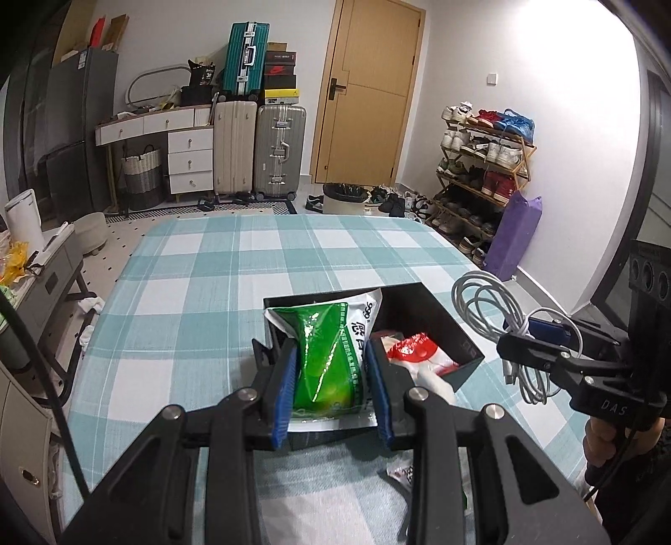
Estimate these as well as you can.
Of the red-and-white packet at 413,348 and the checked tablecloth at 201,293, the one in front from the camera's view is the red-and-white packet.
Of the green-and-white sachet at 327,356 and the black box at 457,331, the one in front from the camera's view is the green-and-white sachet.
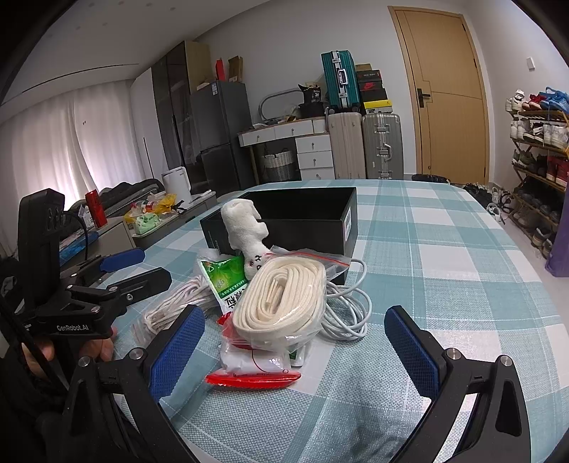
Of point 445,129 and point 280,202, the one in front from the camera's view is point 280,202.
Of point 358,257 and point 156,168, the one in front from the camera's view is point 358,257.
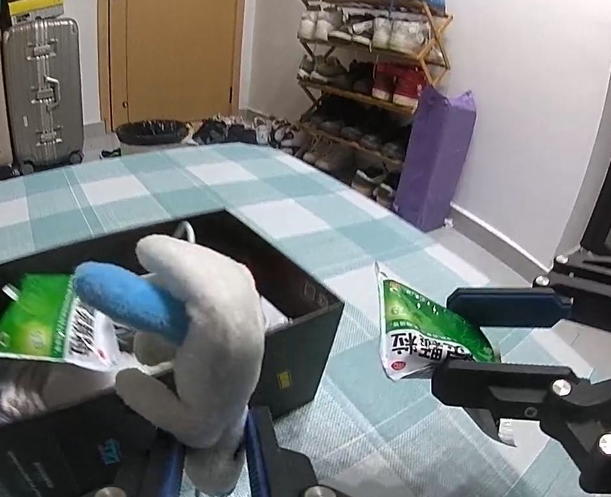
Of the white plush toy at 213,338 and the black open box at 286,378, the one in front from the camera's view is the white plush toy.
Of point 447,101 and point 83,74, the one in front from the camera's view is point 447,101.
